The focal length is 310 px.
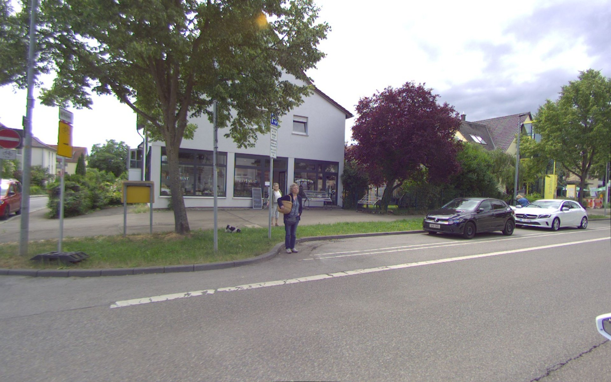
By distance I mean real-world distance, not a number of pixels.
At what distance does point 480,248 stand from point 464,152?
46.8 ft

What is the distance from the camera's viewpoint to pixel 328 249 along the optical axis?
818 centimetres

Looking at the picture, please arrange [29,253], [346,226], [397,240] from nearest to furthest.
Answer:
[29,253], [397,240], [346,226]

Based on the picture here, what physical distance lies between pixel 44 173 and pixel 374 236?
70.2m

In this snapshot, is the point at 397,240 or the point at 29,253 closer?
the point at 29,253

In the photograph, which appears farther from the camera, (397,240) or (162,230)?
(397,240)

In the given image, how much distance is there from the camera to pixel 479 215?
11538mm

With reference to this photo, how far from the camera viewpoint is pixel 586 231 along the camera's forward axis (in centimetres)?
1324

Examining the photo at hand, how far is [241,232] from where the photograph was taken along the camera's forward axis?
9.78 m

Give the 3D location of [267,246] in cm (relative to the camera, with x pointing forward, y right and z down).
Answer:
(793, -103, 130)

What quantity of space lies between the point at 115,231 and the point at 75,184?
952 centimetres

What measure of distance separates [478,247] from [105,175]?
5171 centimetres

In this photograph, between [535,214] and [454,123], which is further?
[454,123]

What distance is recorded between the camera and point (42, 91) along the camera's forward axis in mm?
9195

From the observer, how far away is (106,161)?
183ft

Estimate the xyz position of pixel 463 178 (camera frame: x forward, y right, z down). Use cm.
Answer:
(2189, 1086, -97)

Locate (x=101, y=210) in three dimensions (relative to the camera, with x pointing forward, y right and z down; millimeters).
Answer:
(15003, -9868, 814)

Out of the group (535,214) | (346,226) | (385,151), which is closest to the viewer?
(346,226)

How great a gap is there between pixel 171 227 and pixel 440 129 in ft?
56.7

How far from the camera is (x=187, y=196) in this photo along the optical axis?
656 inches

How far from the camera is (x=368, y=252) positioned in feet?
25.9

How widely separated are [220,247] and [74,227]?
6024mm

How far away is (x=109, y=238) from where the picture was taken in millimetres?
8142
